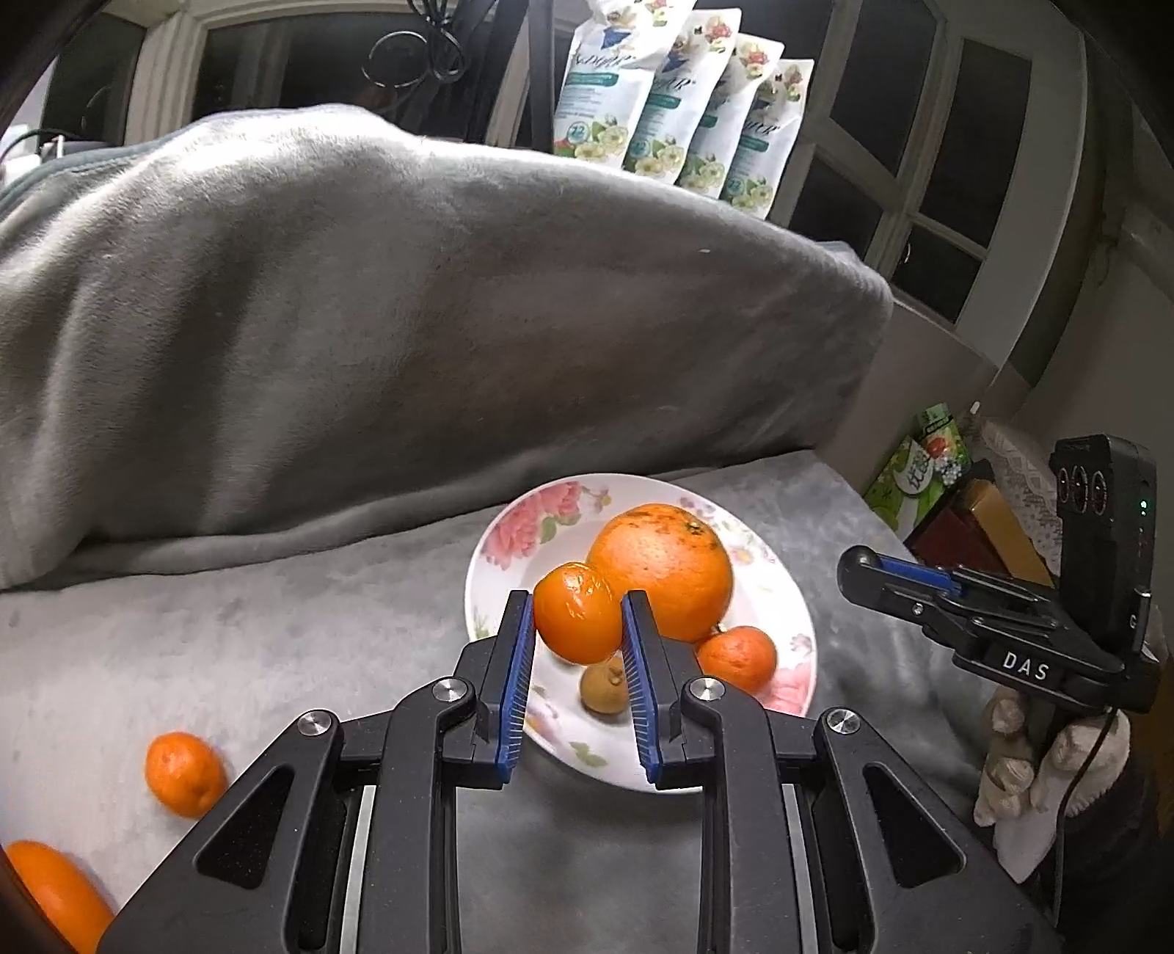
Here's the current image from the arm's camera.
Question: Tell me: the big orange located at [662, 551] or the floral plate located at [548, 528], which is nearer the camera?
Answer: big orange

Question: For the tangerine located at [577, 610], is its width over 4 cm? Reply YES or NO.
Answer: NO

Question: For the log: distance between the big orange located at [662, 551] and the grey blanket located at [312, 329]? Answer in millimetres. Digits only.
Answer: 174

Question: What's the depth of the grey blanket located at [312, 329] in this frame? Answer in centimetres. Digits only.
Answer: 15.1

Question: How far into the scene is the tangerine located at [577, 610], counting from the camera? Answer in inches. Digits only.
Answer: 4.3

